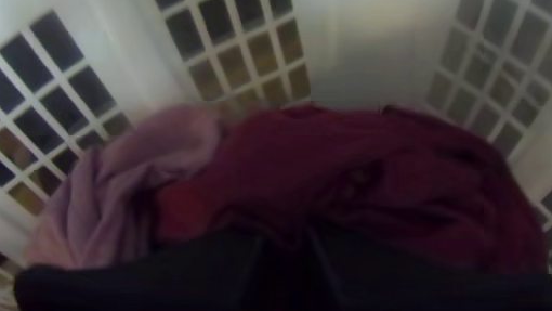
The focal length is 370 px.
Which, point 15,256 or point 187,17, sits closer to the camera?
point 187,17

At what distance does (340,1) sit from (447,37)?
0.081 meters

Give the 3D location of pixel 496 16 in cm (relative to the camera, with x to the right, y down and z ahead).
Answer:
(13.3, -8.1, 18.6)

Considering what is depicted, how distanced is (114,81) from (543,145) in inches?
11.04

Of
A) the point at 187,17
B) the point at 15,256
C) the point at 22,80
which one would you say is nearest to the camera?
the point at 22,80

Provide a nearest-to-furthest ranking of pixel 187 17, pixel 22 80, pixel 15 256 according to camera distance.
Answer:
pixel 22 80 → pixel 187 17 → pixel 15 256

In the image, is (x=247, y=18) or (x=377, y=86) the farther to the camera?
(x=377, y=86)

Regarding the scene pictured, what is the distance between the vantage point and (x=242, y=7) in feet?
0.722

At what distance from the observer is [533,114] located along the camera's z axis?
20.1cm

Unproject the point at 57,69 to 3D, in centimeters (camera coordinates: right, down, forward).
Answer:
(-12.3, -4.5, 18.0)

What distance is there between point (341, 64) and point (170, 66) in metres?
0.138

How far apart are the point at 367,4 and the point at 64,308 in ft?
0.853

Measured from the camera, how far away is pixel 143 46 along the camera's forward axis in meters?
0.203

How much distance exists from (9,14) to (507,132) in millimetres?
316

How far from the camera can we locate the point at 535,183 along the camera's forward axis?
22.6 cm

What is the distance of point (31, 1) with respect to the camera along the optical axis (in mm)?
147

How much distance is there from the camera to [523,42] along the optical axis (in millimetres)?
180

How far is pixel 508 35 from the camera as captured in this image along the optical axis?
0.187 metres

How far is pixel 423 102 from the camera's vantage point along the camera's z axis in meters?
0.285

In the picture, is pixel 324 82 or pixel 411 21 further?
pixel 324 82

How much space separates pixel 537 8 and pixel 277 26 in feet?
0.552

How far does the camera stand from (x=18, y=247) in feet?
0.785

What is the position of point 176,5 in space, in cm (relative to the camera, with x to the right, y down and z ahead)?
(-5.7, -8.5, 19.7)
